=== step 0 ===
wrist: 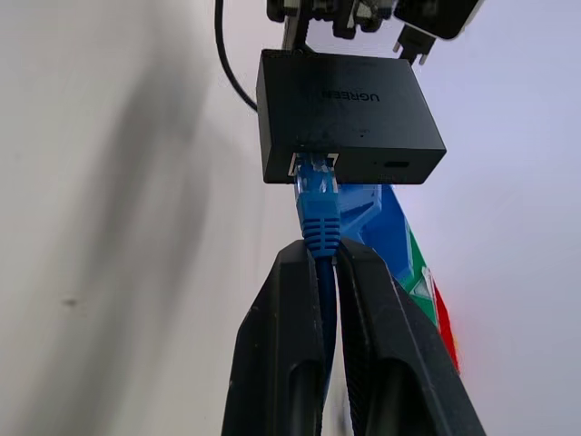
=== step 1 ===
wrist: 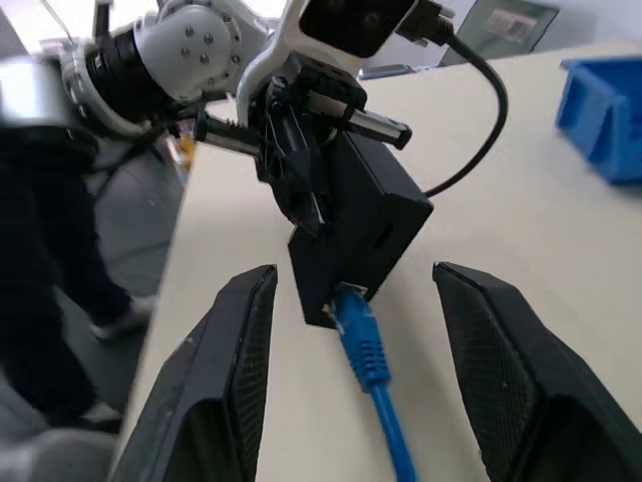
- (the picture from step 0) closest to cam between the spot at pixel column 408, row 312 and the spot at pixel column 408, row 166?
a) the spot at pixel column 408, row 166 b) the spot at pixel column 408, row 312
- b
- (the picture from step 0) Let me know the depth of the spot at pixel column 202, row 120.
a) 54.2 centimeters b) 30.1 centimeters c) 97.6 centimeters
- b
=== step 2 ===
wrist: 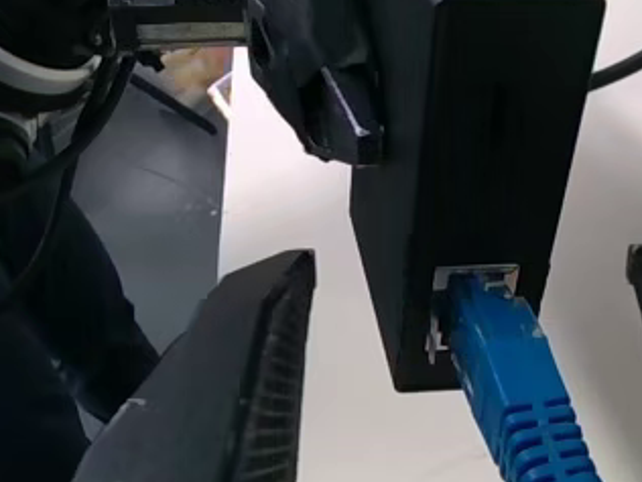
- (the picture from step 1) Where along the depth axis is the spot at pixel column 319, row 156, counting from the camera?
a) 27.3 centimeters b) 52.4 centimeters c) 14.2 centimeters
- c
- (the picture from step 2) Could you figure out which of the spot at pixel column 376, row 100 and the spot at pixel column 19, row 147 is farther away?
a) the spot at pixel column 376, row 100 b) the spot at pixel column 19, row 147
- b
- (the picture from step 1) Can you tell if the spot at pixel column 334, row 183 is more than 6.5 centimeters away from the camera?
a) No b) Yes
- b
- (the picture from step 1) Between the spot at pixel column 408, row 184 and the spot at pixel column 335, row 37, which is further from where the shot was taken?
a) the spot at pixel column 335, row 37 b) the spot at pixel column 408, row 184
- a
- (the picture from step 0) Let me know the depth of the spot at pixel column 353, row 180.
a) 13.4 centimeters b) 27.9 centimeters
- a
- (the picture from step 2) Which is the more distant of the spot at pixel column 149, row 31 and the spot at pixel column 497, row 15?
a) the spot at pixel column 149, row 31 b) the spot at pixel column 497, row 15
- a
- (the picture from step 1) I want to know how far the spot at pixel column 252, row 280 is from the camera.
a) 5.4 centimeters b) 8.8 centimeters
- b
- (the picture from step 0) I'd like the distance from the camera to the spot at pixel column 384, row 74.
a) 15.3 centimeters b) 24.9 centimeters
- a
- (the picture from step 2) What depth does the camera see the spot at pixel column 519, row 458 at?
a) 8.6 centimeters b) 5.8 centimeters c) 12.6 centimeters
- a
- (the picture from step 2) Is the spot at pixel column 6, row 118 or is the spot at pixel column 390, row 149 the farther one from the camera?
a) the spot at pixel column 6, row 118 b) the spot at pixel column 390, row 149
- a
